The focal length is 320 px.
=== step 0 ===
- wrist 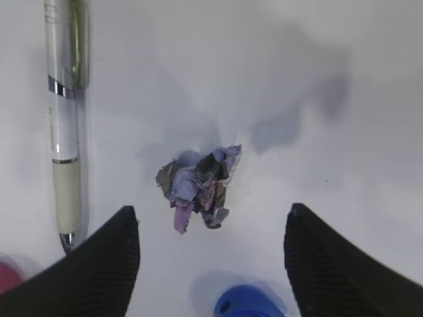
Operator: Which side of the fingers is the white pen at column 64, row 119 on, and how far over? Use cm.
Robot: left: 6.9 centimetres
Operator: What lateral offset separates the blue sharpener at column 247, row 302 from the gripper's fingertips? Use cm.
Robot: right: 2.0 centimetres
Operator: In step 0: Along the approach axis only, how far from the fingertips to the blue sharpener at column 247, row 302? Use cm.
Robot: about 2.4 centimetres
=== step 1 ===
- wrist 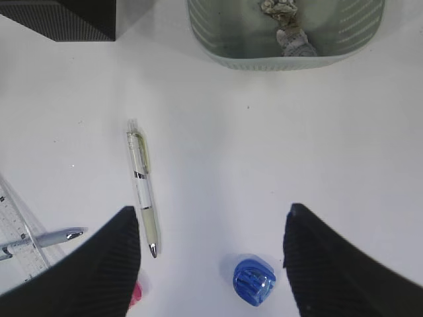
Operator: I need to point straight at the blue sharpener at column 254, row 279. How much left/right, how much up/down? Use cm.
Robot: right: 4.7 centimetres, then down: 18.5 centimetres
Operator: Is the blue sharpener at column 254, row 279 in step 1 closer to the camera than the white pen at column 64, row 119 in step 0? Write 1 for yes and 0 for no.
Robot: 0
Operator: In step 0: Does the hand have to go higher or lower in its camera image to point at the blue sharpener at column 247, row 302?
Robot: down
